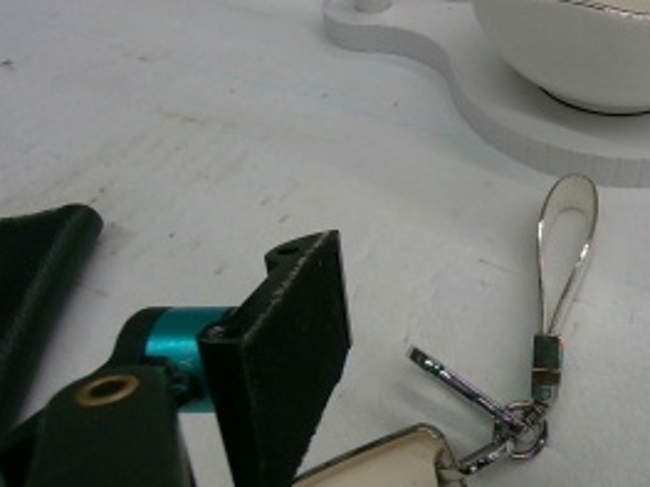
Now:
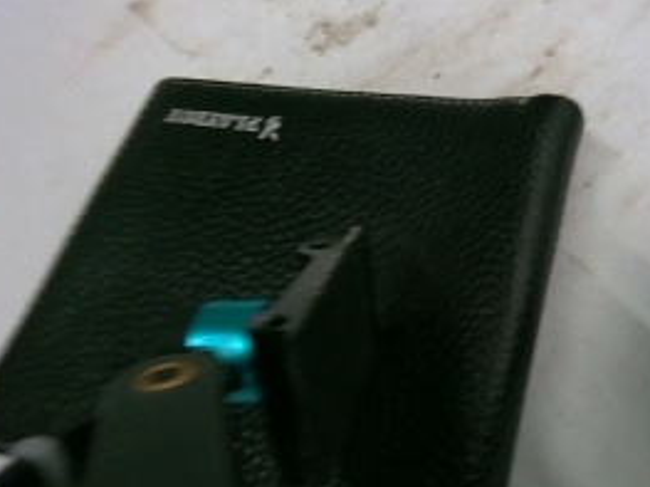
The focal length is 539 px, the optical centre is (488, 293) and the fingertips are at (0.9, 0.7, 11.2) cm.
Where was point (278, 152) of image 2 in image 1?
out of view
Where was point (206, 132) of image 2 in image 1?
out of view
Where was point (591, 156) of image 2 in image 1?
[117, 238]
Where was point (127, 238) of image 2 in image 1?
out of view
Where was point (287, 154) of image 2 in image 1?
out of view
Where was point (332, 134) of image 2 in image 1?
out of view
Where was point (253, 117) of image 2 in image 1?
out of view
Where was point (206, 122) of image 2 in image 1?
out of view
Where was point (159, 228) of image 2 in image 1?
out of view
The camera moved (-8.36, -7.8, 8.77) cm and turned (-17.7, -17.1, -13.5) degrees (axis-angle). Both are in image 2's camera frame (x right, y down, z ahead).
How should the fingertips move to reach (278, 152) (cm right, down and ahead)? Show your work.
Same point in image 1: out of view, so can't triangulate
Estimated depth ≈ 12.0 cm
Right of the camera = (x − centre x) × depth / focal length = (278 − 488) × 12.0 / 539 = -4.7 cm
Down from the camera = (y − centre y) × depth / focal length = (152 − 293) × 12.0 / 539 = -3.1 cm
Offset = (right, down, depth) − fingertips = (-4.7, -3.1, 12.0) − (0.9, 0.7, 11.2) = (-5.6, -3.8, 0.8) cm
Would closing now pinch that exact spot? no
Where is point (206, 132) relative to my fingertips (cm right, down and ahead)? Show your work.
Same point in image 1: out of view, so can't triangulate
Estimated depth ≈ 12.5 cm
Right of the camera = (x − centre x) × depth / focal length = (206 − 488) × 12.5 / 539 = -6.5 cm
Down from the camera = (y − centre y) × depth / focal length = (132 − 293) × 12.5 / 539 = -3.7 cm
Offset = (right, down, depth) − fingertips = (-6.5, -3.7, 12.5) − (0.9, 0.7, 11.2) = (-7.4, -4.4, 1.3) cm
Would closing now pinch that exact spot? no
